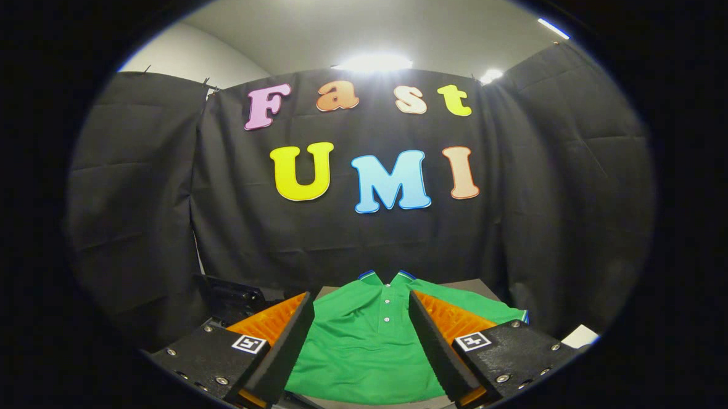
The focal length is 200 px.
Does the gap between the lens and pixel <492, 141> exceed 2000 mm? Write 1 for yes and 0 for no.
0
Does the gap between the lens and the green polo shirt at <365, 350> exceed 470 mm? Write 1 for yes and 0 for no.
0
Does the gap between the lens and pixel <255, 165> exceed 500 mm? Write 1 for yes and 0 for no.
1
